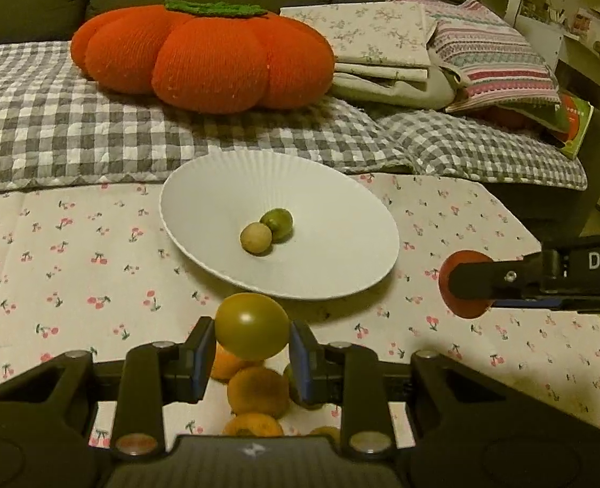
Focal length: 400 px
- the point at (19, 269) distance to camera: 26.1 cm.
- depth of the white plate @ (327, 264): 33.8 cm.
- depth at the yellow-green tomato @ (252, 326): 14.5 cm.
- camera-nearest of the point at (315, 200) and the point at (314, 272): The point at (314, 272).
- camera-to-point at (350, 221) distance: 38.0 cm.
- the point at (412, 188) observed depth: 48.9 cm.
